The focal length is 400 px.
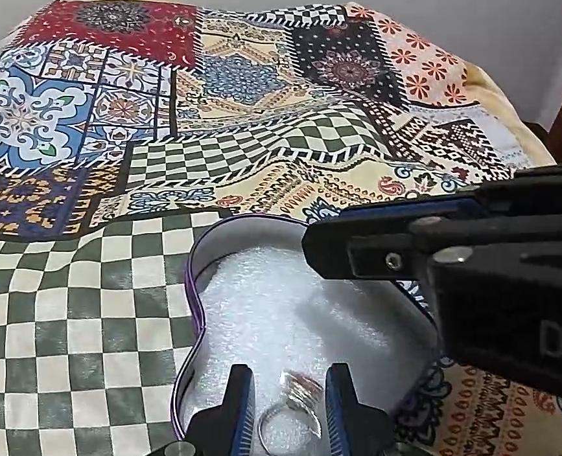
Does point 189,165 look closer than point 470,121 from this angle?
Yes

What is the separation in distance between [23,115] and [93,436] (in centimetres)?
31.4

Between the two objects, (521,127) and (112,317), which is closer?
(112,317)

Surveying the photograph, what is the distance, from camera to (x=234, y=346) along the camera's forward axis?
140 millimetres

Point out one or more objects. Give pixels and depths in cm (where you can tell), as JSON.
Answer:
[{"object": "silver ring", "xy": [290, 423]}, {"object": "bed", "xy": [19, 326], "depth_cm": 13.8}, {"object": "heart-shaped tin", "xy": [258, 324], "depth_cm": 14.6}]

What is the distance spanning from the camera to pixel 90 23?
1.472 feet

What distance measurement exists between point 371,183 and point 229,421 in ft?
0.660

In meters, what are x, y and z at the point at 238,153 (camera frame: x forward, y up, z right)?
(0.302, 0.058, -0.033)

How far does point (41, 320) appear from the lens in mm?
142

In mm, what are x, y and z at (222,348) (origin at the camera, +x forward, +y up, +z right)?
(140, -44, -22)

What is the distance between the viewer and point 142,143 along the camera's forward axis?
0.335m

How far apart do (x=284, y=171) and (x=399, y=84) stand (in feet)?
1.233

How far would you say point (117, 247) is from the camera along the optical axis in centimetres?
17.7

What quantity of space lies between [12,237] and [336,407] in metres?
0.186

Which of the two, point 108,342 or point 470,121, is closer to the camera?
point 108,342

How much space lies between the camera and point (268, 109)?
0.410 m

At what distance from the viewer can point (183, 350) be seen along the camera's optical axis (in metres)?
0.156

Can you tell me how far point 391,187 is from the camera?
0.833 ft
